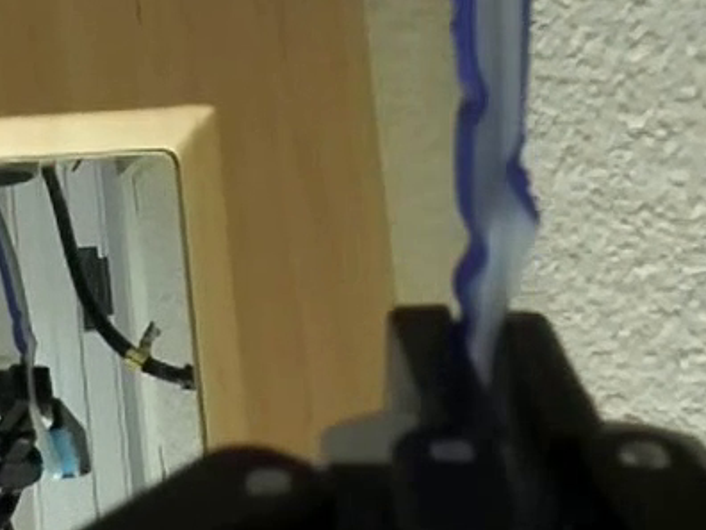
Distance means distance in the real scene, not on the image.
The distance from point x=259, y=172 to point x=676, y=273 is 0.136 m.
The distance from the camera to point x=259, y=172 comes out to 0.419 m.
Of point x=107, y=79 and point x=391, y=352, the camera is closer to point x=391, y=352.
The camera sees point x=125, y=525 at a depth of 0.113 m.
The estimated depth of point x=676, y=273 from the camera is 0.355 m.
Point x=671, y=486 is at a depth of 0.126 m.
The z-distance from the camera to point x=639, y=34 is 0.361 m.
